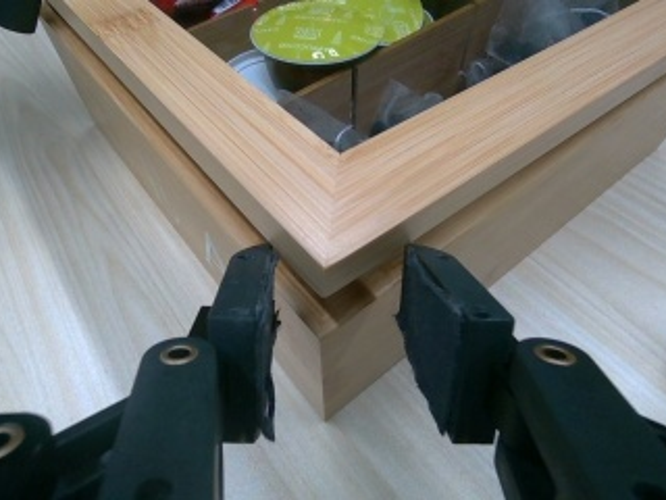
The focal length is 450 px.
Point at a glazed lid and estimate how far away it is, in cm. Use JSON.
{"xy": [313, 34], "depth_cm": 17.5}
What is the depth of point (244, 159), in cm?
9.9
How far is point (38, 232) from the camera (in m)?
0.233
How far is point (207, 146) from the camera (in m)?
0.104
